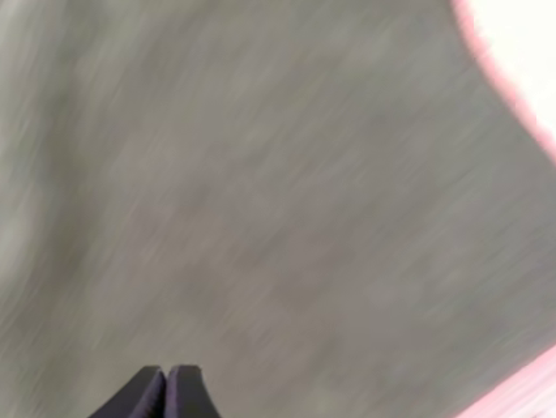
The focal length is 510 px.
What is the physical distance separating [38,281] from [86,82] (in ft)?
0.296

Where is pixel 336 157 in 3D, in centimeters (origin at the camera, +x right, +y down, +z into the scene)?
(2.5, -2.2, 23.0)

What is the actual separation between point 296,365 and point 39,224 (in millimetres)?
120

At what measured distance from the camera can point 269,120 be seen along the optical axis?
0.229 metres

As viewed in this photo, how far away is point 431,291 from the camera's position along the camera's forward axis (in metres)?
0.223

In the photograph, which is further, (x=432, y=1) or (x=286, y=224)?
(x=432, y=1)

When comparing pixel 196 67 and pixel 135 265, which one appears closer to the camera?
pixel 135 265

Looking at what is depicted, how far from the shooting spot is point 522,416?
219mm

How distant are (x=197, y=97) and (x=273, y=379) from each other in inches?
4.97

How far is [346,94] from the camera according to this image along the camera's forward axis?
24.0 centimetres

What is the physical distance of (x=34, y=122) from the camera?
0.212m

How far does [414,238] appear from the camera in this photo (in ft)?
0.747

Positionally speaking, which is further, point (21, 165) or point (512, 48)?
point (512, 48)

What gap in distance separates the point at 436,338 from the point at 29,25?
0.745 ft

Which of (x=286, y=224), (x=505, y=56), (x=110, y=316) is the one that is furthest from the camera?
(x=505, y=56)

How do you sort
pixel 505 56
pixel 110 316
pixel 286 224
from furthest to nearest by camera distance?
1. pixel 505 56
2. pixel 286 224
3. pixel 110 316

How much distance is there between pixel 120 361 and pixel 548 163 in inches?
8.39

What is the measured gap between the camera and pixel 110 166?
0.211 metres

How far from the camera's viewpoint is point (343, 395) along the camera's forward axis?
205 millimetres

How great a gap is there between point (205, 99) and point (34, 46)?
8.1 centimetres

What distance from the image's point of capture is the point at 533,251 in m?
0.238

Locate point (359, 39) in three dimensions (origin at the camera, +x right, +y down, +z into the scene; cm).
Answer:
(3.8, -7.9, 25.0)

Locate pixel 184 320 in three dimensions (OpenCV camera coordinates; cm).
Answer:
(-3.8, 4.5, 19.9)
